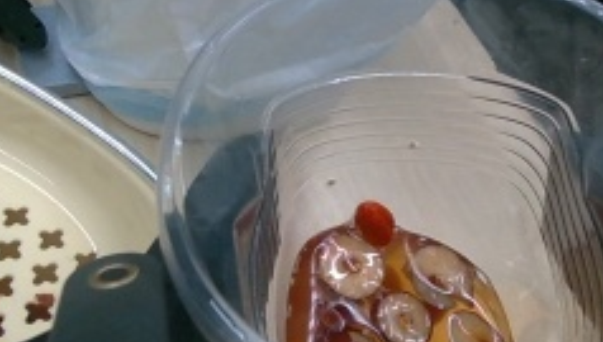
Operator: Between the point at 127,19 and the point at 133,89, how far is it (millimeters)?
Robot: 49 millimeters.
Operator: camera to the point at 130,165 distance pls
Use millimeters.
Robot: 172 millimeters.
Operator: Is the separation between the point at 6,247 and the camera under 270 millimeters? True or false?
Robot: True.
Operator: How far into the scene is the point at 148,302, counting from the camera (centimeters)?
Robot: 6.8 centimeters.
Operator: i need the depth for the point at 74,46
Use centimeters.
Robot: 30.6 centimeters.
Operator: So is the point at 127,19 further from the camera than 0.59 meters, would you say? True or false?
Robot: False.
